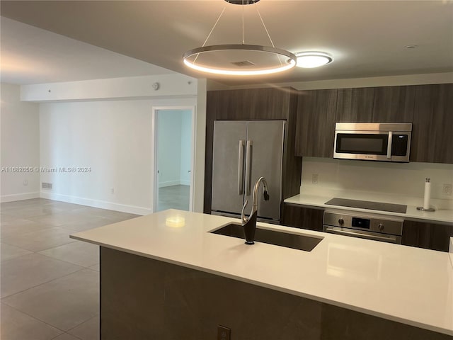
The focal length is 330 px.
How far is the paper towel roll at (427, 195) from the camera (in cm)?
350.8
